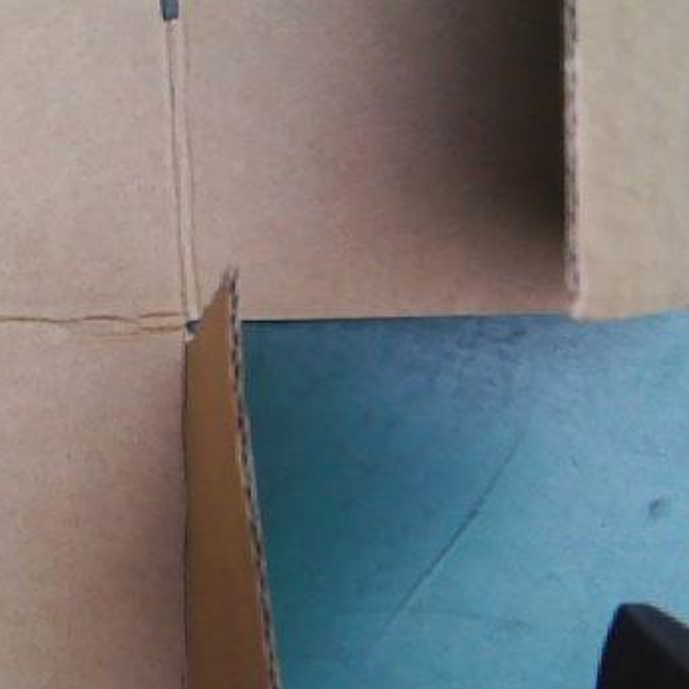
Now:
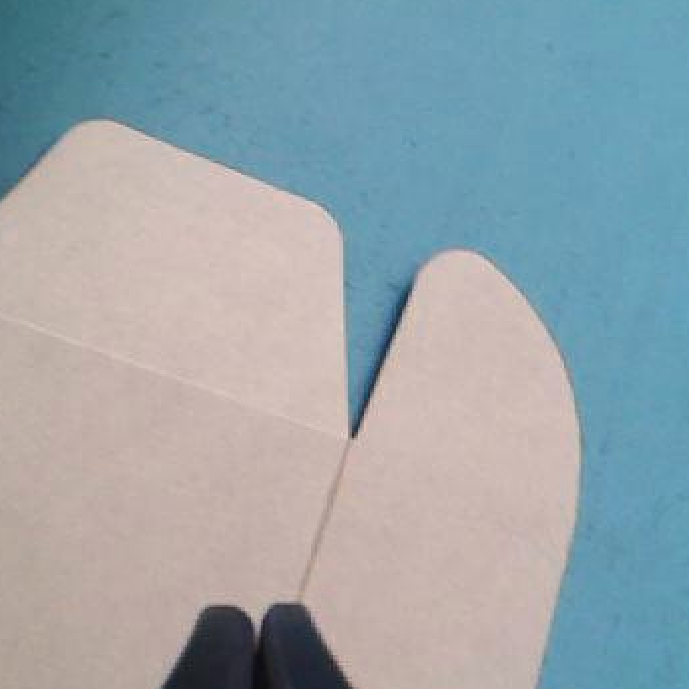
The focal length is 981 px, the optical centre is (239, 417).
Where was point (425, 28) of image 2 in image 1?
out of view
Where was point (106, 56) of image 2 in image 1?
out of view
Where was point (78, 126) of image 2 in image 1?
out of view
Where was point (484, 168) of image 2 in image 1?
out of view
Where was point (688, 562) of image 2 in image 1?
out of view
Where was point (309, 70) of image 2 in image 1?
out of view
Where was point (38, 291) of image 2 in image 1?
[112, 55]
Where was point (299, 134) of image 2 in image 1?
out of view
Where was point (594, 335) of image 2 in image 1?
out of view
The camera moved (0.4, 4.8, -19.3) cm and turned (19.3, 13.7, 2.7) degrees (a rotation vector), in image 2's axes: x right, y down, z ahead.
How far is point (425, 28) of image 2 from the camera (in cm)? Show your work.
Same point in image 1: out of view, so can't triangulate
Depth ≈ 45.8 cm
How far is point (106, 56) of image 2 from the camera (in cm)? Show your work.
Same point in image 1: out of view, so can't triangulate
Depth ≈ 42.7 cm
